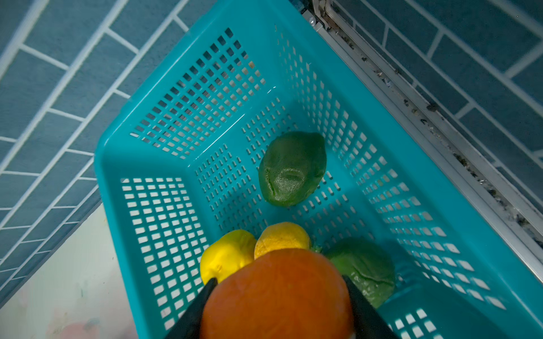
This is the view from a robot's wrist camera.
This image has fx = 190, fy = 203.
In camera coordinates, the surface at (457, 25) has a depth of 0.154 meters.
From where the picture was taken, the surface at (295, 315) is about 0.060 meters away.
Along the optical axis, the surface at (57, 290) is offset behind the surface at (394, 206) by 0.249 meters.
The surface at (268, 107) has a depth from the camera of 0.267 meters.
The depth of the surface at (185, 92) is 0.223 meters.
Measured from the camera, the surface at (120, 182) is 0.225 meters away.
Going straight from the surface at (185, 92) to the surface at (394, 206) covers 0.242 meters.
